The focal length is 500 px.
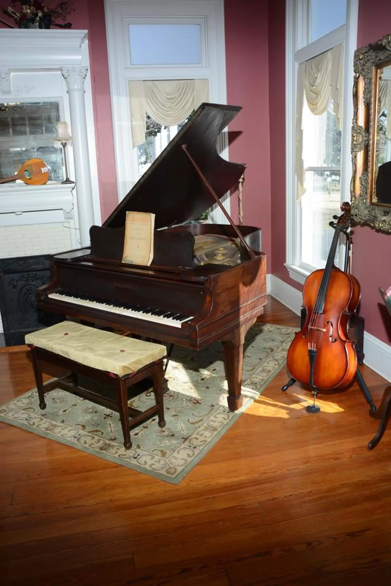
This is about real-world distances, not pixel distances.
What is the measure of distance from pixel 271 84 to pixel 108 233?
308 centimetres

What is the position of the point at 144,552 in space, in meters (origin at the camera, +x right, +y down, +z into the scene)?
(-0.21, 1.08, 2.07)

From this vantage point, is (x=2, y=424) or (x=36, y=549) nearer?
(x=36, y=549)

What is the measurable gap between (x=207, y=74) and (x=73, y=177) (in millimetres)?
1766

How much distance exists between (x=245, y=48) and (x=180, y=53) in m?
0.71

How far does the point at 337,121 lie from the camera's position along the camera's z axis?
158 inches

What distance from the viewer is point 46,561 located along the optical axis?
2055 millimetres

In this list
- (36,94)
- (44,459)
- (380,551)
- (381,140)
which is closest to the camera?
(380,551)

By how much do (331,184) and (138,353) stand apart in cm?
262

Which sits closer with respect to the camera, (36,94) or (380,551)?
(380,551)

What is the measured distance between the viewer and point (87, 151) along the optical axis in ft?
16.0

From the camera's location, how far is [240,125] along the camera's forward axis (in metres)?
5.43

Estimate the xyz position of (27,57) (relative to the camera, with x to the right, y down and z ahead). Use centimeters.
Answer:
(-153, -215, 455)

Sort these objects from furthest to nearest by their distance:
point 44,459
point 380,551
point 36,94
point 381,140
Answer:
point 36,94 → point 381,140 → point 44,459 → point 380,551

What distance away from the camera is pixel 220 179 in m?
3.74

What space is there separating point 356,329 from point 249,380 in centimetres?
87

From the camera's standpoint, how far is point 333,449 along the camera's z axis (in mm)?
2730

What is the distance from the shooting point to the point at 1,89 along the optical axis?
470cm

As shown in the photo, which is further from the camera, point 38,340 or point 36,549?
point 38,340

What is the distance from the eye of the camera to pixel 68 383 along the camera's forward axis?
11.3 feet

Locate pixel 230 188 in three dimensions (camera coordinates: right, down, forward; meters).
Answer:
(0.29, -0.86, 4.10)

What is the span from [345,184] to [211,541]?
2805 mm

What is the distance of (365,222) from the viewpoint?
3.62 m
